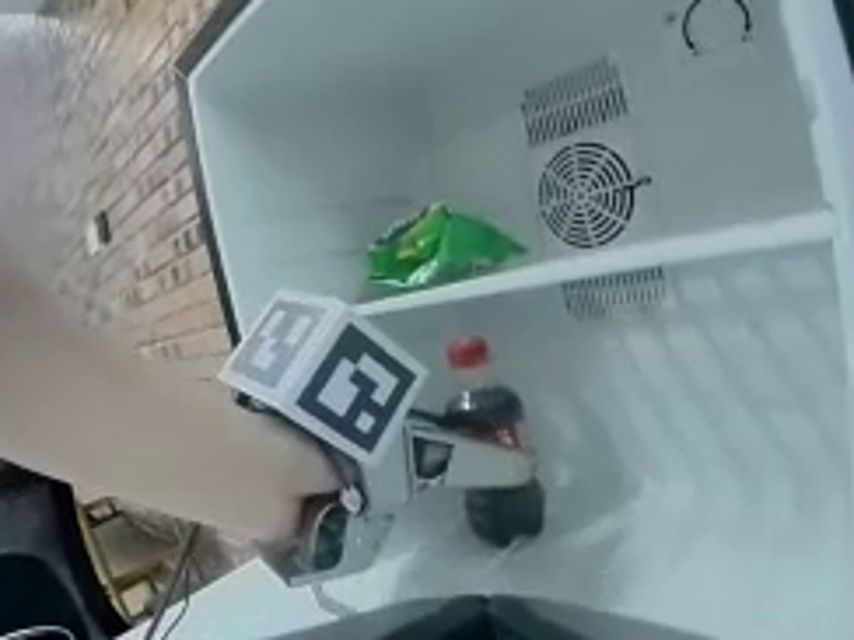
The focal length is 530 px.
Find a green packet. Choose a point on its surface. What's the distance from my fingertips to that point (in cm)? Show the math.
Where the fingertips would meet: pixel (456, 577), depth ~ 10.7 cm
Green packet: pixel (432, 250), depth ~ 38.0 cm
Forward = object depth - fingertip depth = 38.0 - 10.7 = 27.3 cm
Right of the fingertips ~ -3.5 cm
Down from the fingertips ~ -11.1 cm
Straight-line distance = sqrt(forward**2 + right**2 + down**2) = sqrt(27.3**2 + (-3.5)**2 + (-11.1)**2) = 29.7 cm
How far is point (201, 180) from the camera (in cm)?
35.0
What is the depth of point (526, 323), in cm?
46.3
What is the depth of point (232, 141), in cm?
36.0
